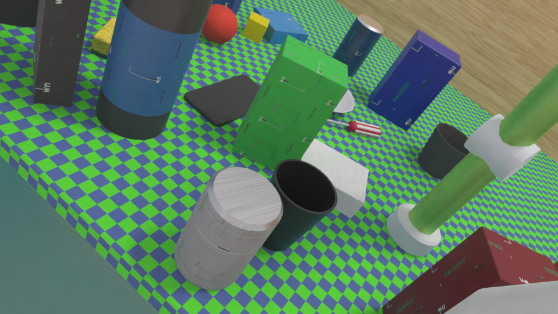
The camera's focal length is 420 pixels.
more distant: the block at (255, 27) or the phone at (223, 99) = block
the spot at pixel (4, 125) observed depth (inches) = 18
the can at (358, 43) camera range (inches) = 35
